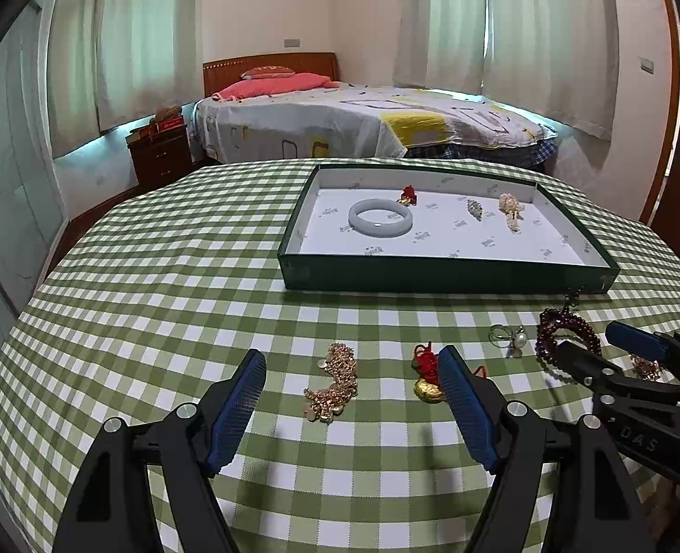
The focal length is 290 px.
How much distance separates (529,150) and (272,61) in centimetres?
222.0

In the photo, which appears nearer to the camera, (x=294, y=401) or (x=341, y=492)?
(x=341, y=492)

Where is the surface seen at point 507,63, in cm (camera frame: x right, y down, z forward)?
(99.2, -130.0, 112.9)

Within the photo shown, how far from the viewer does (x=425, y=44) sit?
4.799 ft

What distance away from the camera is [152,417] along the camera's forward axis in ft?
0.443

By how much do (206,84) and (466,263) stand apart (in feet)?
8.184

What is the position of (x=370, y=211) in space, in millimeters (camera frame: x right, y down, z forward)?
(35, -75, 320)

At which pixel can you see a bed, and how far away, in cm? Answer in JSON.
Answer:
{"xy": [372, 123], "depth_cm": 56.2}

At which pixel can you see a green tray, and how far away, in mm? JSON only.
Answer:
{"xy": [441, 277], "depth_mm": 204}

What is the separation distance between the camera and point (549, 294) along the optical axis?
0.209 meters

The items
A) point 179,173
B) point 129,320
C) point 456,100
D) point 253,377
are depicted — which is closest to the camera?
point 253,377

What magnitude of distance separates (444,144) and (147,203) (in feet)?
2.307

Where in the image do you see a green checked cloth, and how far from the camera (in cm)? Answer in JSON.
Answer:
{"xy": [163, 284], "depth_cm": 23.4}

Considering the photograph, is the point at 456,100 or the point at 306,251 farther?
the point at 456,100

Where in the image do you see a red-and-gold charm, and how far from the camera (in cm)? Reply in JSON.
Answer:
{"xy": [427, 378], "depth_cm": 15.3}

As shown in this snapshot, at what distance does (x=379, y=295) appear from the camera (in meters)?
0.217

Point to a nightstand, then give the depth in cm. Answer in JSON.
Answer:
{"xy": [161, 157], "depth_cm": 161.1}

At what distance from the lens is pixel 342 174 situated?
14.32 inches

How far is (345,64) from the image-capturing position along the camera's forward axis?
7.393ft

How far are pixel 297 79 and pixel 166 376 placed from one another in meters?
2.294

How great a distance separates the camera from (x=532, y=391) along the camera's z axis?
142mm

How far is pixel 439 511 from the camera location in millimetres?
98

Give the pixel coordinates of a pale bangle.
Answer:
(379, 216)
